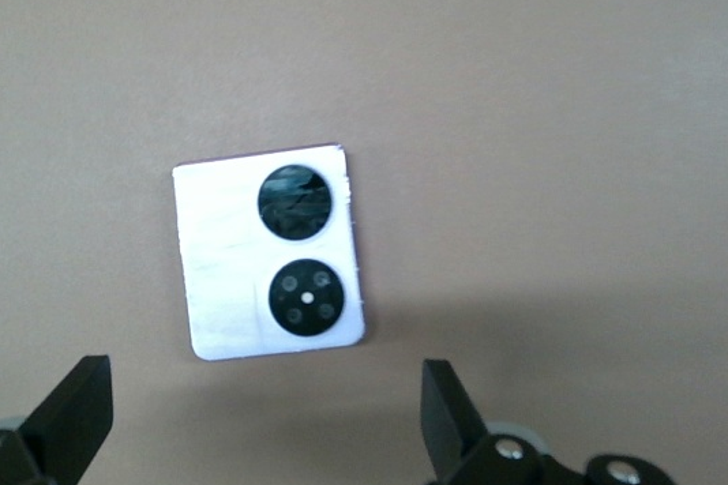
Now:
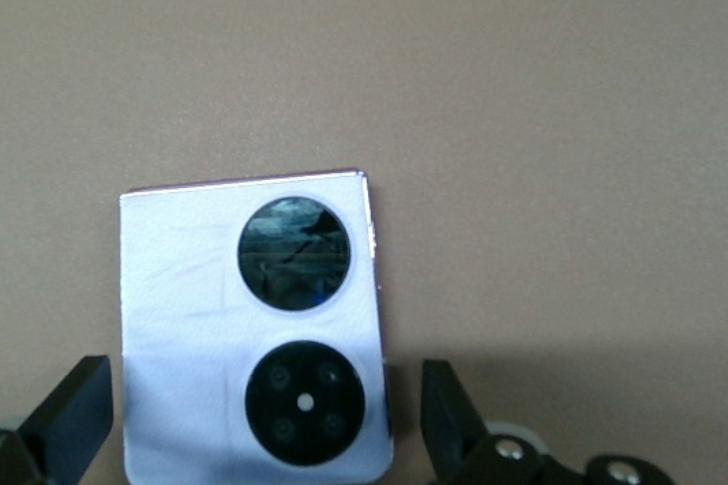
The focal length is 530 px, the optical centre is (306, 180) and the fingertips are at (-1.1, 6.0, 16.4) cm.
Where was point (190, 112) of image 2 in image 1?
[213, 104]
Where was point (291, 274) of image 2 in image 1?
[293, 216]
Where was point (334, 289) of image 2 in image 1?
[323, 224]
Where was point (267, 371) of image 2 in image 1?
[281, 279]
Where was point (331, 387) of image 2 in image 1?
[324, 287]
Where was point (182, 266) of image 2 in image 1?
[220, 214]
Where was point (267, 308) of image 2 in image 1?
[279, 239]
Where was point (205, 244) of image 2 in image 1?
[235, 199]
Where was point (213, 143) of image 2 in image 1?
[232, 127]
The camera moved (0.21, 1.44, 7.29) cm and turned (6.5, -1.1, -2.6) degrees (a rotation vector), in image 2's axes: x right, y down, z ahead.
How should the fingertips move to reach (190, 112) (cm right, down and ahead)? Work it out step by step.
Same point in image 1: (213, 104)
Lens distortion: small
With the camera's turn undone = (213, 104) rotated by (-6.5, 1.1, 2.6) degrees = (226, 161)
Parallax in y = 161 - 112 = 49 px
Pixels from centre = 161 - 180 = -19 px
Depth = (focal length * move down - pixels from centre * move ahead) / parallax = (530 * 1.44 - (-19) * 7.29) / 49 = (763.2 - (-138.51)) / 49 = 901.71 / 49 = 18.4 cm
Right of the camera = (x - centre x) * depth / focal length = (190 - 306) * 18.4 / 530 = -4.0 cm
Down from the camera = (y - centre y) * depth / focal length = (112 - 180) * 18.4 / 530 = -2.4 cm
From the fingertips = (right, down, depth) - fingertips = (-4.0, -2.4, 18.4) - (-1.1, 6.0, 16.4) = (-2.9, -8.4, 2.0) cm
Between the fingers? no
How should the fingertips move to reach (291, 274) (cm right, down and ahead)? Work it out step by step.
Same point in image 1: (293, 216)
Lens distortion: small
With the camera's turn undone = (293, 216) rotated by (-6.5, 1.1, 2.6) degrees = (300, 277)
Parallax in x = 300 - 291 = 9 px, too small to triangulate
Estimated depth: about 15.2 cm
Right of the camera = (x - centre x) * depth / focal length = (291 - 306) * 15.2 / 530 = -0.4 cm
Down from the camera = (y - centre y) * depth / focal length = (274 - 180) * 15.2 / 530 = 2.7 cm
From the fingertips = (right, down, depth) - fingertips = (-0.4, 2.7, 15.2) - (-1.1, 6.0, 16.4) = (0.7, -3.3, -1.2) cm
Between the fingers? no
